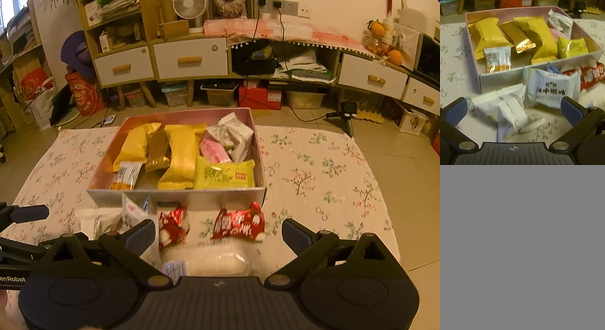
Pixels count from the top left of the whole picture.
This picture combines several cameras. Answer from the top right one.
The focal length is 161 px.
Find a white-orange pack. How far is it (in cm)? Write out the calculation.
Location: (498, 60)
Endpoints: (486, 61), (510, 58)
Size in the image = sqrt((510 - 486)^2 + (61 - 58)^2) = 24 px
True size ≈ 4.2 cm
Distance = focal length * true size / size in the image = 161 * 4.2 / 24 = 28.2 cm
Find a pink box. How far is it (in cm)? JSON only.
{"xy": [500, 80], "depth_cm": 24.0}
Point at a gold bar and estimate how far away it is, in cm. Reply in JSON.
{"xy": [517, 39], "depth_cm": 30.7}
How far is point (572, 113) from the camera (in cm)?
11.0
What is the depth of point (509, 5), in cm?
107.0
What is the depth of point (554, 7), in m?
0.418
